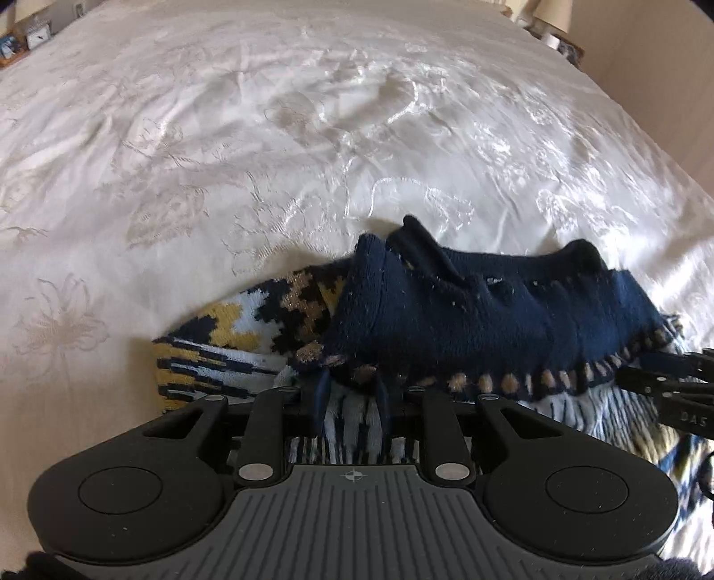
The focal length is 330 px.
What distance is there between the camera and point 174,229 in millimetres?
180

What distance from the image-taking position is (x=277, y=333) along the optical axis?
0.522ft

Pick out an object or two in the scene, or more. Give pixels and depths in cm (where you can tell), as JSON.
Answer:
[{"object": "small knitted sweater", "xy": [468, 321], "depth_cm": 17.2}, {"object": "white embroidered bedspread", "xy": [312, 134], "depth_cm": 25.9}, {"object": "beige wall", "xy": [660, 89]}]

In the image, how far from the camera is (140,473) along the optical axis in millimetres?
53

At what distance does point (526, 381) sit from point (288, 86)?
350 millimetres

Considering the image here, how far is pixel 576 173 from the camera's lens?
1.115ft

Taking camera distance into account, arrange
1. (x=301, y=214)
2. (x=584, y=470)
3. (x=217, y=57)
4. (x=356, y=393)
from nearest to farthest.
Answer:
(x=584, y=470)
(x=356, y=393)
(x=301, y=214)
(x=217, y=57)

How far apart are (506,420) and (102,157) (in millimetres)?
316

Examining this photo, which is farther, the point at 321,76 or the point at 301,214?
the point at 321,76

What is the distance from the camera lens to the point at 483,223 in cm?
24.5

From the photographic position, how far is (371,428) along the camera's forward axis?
14.2 cm

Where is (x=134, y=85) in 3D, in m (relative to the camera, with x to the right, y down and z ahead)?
(-0.259, -0.252, 0.268)

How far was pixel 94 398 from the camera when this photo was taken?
0.123 m

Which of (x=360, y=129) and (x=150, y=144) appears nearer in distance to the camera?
(x=150, y=144)

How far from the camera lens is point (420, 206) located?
0.237 meters

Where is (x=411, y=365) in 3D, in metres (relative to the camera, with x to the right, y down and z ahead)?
(0.028, 0.032, 0.155)

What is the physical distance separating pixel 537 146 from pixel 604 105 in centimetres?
67.8

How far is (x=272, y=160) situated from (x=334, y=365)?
16.6 centimetres
